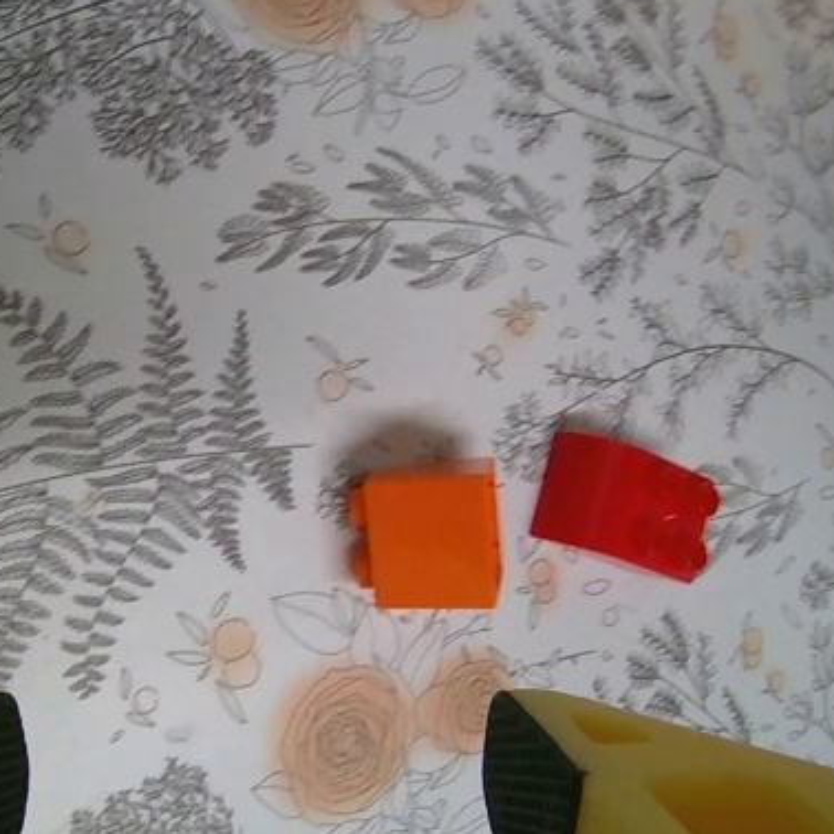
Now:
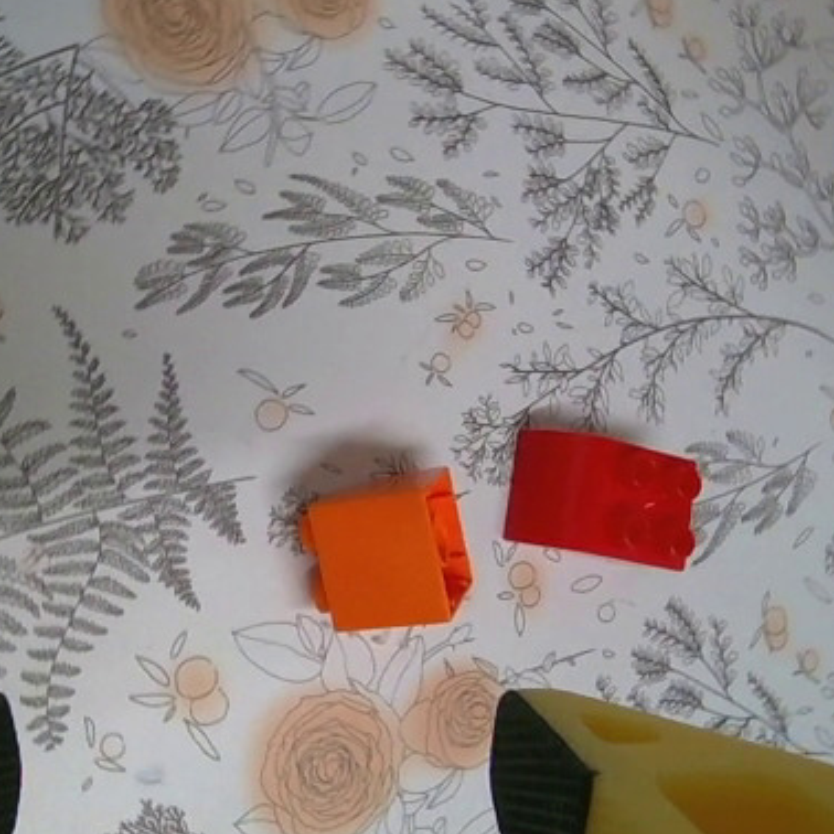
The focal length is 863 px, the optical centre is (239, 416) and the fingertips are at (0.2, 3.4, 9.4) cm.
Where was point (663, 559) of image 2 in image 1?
[676, 570]
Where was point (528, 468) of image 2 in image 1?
[561, 469]
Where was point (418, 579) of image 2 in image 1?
[459, 564]
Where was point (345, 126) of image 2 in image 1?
[433, 108]
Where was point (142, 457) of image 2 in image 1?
[206, 412]
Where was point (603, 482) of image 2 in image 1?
[632, 490]
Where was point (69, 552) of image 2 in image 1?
[125, 500]
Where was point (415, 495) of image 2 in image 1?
[473, 482]
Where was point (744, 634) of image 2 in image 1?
[725, 650]
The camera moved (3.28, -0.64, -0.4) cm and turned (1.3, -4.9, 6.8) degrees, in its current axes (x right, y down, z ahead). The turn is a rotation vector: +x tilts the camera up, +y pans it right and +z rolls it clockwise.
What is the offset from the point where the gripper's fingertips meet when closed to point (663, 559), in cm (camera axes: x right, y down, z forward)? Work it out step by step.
Same point in image 1: (676, 570)
Lens distortion: small
Corrected for the turn = (676, 570) rotated by (-1.3, 4.9, -6.8) degrees = (792, 538)
Shift in x = 792 - 663 = 129 px
Pixels from centre = 792 - 239 = 553 px
Depth = (focal length * move right - pixels from centre * move ahead) / shift = (863 * 3.28 - 553 * (-0.4)) / 129 = (2830.64 - (-221.2)) / 129 = 3051.84 / 129 = 23.7 cm
Right of the camera = (x - centre x) * depth / focal length = (663 - 239) * 23.7 / 863 = 11.6 cm
Down from the camera = (y - centre y) * depth / focal length = (559 - 416) * 23.7 / 863 = 3.9 cm
From the fingertips = (right, down, depth) - fingertips = (11.6, 3.9, 23.7) - (0.2, 3.4, 9.4) = (11.4, 0.5, 14.3) cm
Between the fingers? no
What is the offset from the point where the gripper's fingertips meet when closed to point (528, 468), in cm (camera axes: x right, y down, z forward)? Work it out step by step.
Same point in image 1: (561, 469)
Lens distortion: small
Corrected for the turn = (561, 469) rotated by (-1.3, 4.9, -6.8) degrees = (654, 446)
Shift in x = 654 - 528 = 126 px
Pixels from centre = 654 - 239 = 415 px
Depth = (focal length * move right - pixels from centre * move ahead) / shift = (863 * 3.28 - 415 * (-0.4)) / 126 = (2830.64 - (-166)) / 126 = 2996.64 / 126 = 23.8 cm
Right of the camera = (x - centre x) * depth / focal length = (528 - 239) * 23.8 / 863 = 8.0 cm
Down from the camera = (y - centre y) * depth / focal length = (468 - 416) * 23.8 / 863 = 1.4 cm
From the fingertips = (right, down, depth) - fingertips = (8.0, 1.4, 23.8) - (0.2, 3.4, 9.4) = (7.8, -2.0, 14.4) cm
Between the fingers? no
